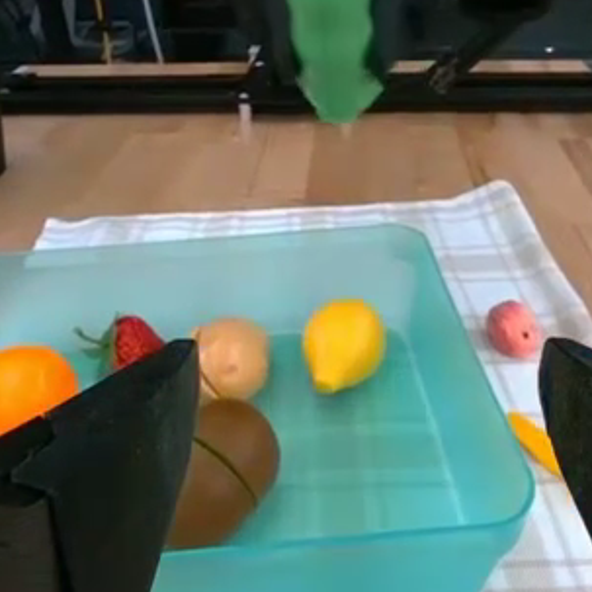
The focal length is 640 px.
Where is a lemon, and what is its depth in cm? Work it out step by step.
Pixel: (346, 340)
Edge pixels: (332, 301), (357, 383)
Span in the image = √((357 - 332)² + (383 - 301)²) = 86 px
Actual span ≈ 4.5 cm
Distance from the camera = focal length × actual span / span in the image = 640 × 4.5 / 86 = 33.5 cm
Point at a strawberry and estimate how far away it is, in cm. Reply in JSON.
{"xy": [129, 340], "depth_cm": 34.0}
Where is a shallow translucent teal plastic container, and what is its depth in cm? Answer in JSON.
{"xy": [424, 483], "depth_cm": 29.1}
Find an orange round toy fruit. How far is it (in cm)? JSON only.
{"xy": [20, 381], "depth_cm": 28.7}
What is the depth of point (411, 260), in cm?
35.2
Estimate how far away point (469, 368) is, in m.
0.27
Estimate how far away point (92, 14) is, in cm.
236.3
